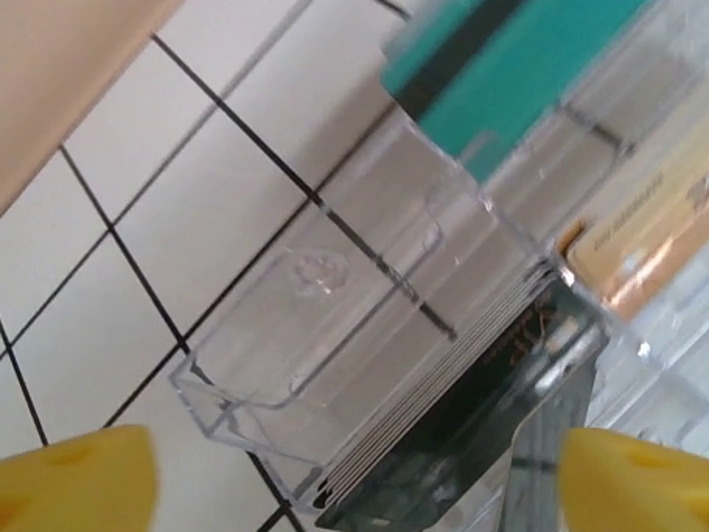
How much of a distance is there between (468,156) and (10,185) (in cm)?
37.9

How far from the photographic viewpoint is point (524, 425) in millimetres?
192

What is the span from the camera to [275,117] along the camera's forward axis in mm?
329

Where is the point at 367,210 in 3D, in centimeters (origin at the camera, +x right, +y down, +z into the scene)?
(0.6, -2.6, 28.3)

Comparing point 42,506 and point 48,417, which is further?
point 48,417

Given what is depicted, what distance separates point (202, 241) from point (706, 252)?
23.2 cm

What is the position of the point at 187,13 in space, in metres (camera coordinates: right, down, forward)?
(-0.110, -0.167, 0.395)

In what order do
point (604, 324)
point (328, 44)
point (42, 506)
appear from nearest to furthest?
point (42, 506) < point (604, 324) < point (328, 44)

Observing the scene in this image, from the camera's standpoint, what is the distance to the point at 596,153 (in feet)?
0.789

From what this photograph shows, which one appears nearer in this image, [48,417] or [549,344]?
[549,344]

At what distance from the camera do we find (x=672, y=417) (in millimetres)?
204

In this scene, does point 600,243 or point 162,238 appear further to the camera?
point 162,238

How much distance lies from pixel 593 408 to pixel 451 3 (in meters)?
0.145

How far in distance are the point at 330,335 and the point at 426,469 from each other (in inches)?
4.09

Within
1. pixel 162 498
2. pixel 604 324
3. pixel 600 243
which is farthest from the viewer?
pixel 162 498

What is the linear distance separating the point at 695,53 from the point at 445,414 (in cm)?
17.6

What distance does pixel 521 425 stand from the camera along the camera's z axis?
0.627ft

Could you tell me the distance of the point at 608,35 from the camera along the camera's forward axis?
0.169 m

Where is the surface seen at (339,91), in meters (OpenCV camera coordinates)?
(-0.008, -0.090, 0.313)

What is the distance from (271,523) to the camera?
260 mm

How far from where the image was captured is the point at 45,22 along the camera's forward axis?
385 millimetres

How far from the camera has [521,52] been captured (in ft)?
0.525

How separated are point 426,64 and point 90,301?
10.78 inches
